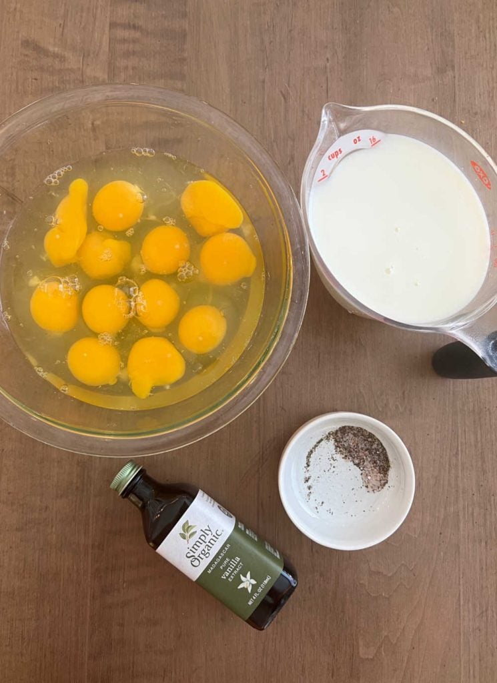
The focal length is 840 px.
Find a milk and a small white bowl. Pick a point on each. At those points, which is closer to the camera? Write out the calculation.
Milk: at (402, 230), depth ≈ 52.2 cm
Small white bowl: at (343, 486), depth ≈ 58.0 cm
Comparison: 52.2 < 58.0
Answer: milk
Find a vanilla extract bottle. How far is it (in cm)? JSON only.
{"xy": [210, 545], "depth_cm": 53.6}
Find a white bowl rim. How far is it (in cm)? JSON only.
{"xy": [399, 451], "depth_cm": 56.6}
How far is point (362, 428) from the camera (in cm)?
57.6
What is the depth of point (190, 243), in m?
0.540
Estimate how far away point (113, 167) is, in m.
0.543
